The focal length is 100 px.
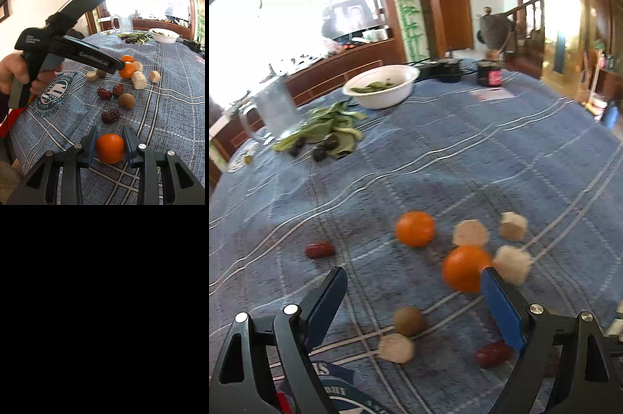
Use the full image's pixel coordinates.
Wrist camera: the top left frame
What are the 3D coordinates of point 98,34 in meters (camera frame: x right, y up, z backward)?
(-0.034, 0.476, -0.560)

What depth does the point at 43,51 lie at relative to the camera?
0.071m

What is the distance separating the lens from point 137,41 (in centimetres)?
34.4

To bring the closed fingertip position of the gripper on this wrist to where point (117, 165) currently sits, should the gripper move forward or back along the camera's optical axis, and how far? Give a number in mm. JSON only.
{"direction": "back", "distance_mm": 34}

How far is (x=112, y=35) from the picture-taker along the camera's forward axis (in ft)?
1.631

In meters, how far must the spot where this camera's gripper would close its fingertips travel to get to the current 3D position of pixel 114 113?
0.025

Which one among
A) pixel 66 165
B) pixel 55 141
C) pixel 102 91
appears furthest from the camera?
pixel 102 91

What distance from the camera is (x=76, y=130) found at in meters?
0.137

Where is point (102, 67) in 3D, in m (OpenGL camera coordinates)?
(0.000, 0.040, -0.107)

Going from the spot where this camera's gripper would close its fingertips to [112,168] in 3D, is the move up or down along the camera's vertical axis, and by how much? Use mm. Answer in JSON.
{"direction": "down", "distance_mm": 37}

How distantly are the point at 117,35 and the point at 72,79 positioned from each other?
423mm

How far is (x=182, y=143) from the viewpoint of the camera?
86 mm

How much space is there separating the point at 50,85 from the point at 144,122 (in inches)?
10.01

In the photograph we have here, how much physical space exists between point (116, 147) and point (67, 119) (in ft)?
0.314

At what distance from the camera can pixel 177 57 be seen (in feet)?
0.729

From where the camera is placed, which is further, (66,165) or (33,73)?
(33,73)

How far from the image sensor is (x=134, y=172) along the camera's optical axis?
8.3cm

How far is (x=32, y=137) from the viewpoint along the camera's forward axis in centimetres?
14.4

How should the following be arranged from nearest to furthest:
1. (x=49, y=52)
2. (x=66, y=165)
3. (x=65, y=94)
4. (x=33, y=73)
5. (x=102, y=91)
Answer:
1. (x=66, y=165)
2. (x=49, y=52)
3. (x=33, y=73)
4. (x=102, y=91)
5. (x=65, y=94)

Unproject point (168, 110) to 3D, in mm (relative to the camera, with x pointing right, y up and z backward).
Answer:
(100, -12, -124)

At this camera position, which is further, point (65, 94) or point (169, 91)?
point (65, 94)

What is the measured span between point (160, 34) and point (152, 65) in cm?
28.4

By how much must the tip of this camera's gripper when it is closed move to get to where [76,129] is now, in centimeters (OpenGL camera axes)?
(-4.8, -0.2, -1.0)

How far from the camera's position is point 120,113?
0.459 feet

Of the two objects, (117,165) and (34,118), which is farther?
(34,118)

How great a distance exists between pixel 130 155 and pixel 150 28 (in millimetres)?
1205

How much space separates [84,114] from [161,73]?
17.7 centimetres
